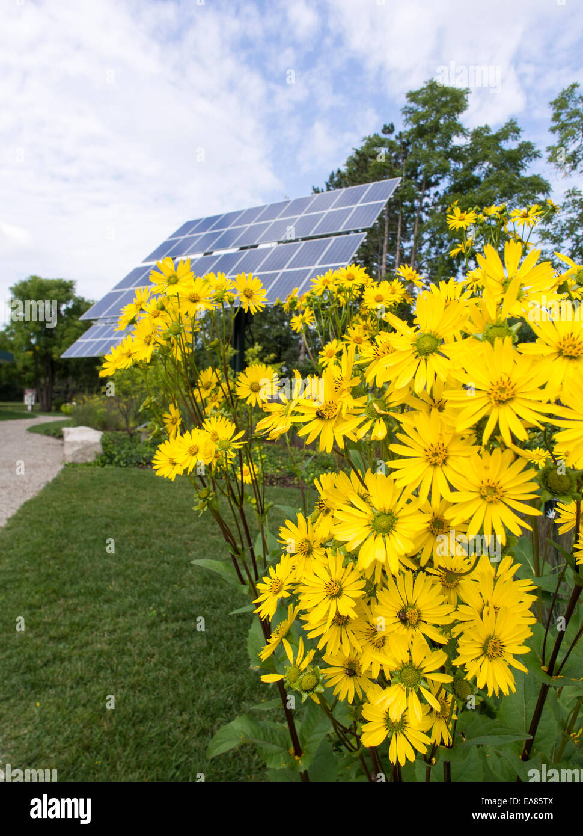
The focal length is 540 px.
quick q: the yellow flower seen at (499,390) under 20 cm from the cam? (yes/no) no
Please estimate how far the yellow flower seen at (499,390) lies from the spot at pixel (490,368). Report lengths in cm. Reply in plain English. The distance separating the yellow flower seen at (499,390) and the spot at pixel (490,368) is roughly 1.5 cm.
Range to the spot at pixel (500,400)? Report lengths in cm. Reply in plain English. The depth of the spot at pixel (500,400) is 35.0 cm.
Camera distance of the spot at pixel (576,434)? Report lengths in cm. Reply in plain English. The image puts the spot at pixel (576,434) at a depth of 33.2 cm.
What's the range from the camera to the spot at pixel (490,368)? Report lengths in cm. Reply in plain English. Along the camera's viewing axis, the spot at pixel (490,368) is 35.2 cm out.
